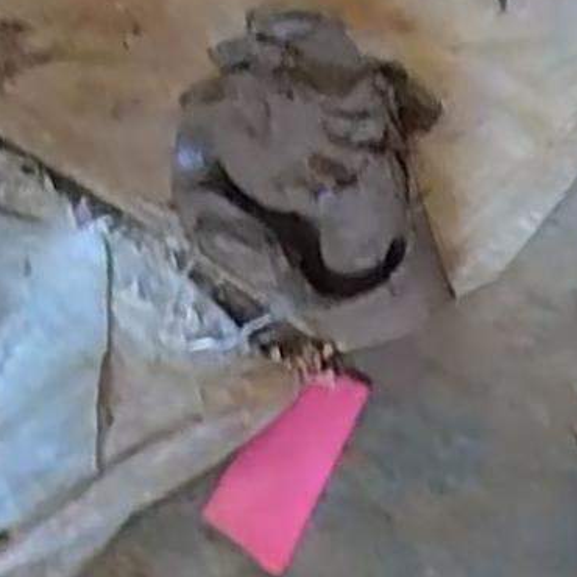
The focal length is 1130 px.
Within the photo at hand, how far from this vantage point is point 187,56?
0.81 metres

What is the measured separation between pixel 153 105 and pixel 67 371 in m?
0.22

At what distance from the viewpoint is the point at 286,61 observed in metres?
0.67

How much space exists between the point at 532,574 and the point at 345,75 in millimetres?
317

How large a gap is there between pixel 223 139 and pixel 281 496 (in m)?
0.20

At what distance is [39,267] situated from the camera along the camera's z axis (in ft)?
2.13

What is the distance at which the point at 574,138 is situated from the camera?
0.70 meters

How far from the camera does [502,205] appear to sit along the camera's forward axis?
672mm

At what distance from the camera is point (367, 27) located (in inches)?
31.08

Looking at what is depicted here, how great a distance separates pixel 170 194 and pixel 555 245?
0.762ft

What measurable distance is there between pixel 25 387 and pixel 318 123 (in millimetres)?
207

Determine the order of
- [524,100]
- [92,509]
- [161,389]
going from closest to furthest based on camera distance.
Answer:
[92,509] < [161,389] < [524,100]

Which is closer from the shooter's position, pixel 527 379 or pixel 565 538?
pixel 565 538

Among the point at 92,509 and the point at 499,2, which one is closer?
the point at 92,509

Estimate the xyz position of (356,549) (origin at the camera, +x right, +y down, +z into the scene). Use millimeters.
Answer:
(32, 123, 535)

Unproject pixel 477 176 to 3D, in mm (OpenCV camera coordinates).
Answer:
(117, -69, 688)

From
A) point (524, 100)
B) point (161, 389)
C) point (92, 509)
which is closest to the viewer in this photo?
point (92, 509)

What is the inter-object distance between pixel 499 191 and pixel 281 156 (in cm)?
14.5

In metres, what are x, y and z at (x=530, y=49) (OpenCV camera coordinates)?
(0.166, -0.165, 0.762)

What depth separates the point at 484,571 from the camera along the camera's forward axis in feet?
1.72

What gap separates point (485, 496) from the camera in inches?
21.72

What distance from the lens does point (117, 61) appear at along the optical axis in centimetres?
78.8
